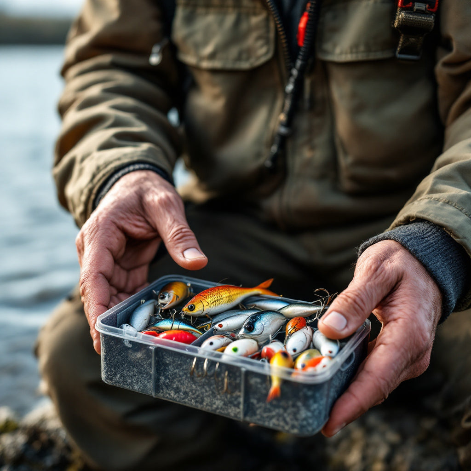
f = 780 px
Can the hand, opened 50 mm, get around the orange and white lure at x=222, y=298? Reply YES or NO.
YES
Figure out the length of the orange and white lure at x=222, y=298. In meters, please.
0.085 m
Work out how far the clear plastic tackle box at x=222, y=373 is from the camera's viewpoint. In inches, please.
24.6 in
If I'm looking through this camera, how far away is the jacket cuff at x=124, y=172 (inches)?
32.3 in
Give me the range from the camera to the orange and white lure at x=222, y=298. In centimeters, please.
72.4 cm
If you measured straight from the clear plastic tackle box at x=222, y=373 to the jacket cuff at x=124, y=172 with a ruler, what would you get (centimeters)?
28.3 cm
